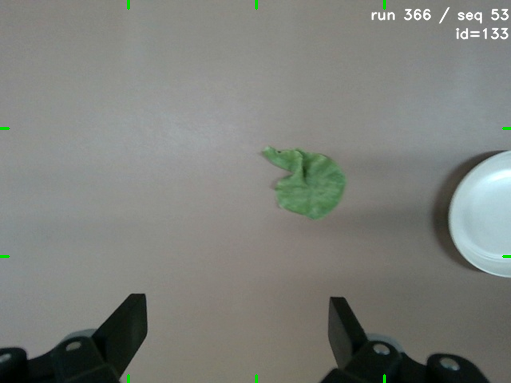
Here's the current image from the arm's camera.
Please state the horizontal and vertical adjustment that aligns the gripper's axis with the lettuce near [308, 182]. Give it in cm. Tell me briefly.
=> Go 9.0 centimetres right and 5.3 centimetres up.
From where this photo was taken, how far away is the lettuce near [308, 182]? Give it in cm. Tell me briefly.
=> It's roughly 50.0 centimetres from the lens.
